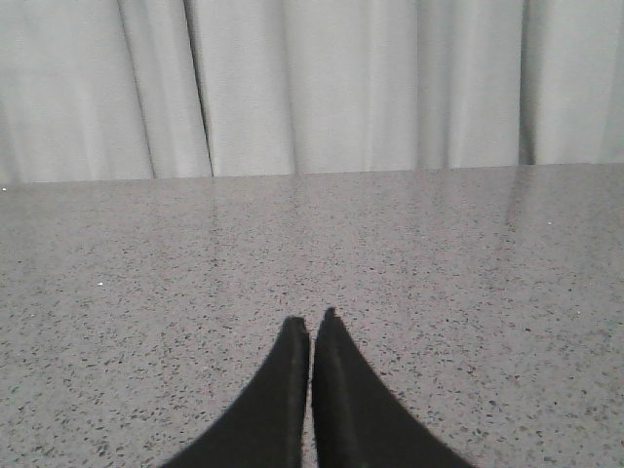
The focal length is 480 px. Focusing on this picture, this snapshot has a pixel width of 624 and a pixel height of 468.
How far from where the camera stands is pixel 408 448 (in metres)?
0.066

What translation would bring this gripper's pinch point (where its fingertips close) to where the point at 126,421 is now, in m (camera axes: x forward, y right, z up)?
(0.113, -0.088, -0.065)

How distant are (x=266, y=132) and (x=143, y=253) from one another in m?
0.249

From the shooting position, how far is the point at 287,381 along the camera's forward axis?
0.083 meters

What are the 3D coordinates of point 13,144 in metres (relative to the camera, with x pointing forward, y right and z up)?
(0.591, -0.365, 0.085)

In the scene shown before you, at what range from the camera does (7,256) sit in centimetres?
40.2

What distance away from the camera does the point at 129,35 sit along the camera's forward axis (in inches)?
21.96

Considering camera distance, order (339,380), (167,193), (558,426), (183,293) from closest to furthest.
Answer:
(339,380) < (558,426) < (183,293) < (167,193)

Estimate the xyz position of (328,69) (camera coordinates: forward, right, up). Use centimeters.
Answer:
(59.9, 1.9, 18.0)

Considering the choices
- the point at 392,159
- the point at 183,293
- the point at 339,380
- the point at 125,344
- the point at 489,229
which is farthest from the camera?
the point at 392,159

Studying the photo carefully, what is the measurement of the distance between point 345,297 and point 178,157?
0.356 m

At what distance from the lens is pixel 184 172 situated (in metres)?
0.607

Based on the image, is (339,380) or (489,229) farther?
(489,229)

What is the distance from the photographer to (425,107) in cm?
61.9

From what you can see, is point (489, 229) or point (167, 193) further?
point (167, 193)

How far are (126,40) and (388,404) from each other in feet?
1.904

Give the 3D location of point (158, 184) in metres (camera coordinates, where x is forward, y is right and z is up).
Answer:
(0.580, -0.186, 0.036)

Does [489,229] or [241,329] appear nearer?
[241,329]

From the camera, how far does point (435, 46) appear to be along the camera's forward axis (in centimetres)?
59.5

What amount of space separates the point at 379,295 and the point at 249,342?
9.7 cm

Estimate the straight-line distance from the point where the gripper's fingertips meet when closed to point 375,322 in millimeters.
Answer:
191

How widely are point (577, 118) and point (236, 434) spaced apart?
26.10 inches

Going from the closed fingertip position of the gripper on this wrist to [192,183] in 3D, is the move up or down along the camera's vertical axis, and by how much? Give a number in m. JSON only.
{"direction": "up", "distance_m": 0.070}

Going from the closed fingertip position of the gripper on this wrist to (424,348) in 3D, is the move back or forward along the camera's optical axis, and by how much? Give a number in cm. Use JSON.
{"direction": "forward", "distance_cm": 15.8}

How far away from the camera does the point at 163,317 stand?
0.312 metres

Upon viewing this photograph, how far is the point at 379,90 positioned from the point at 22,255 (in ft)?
1.343

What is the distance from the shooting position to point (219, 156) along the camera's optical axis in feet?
1.972
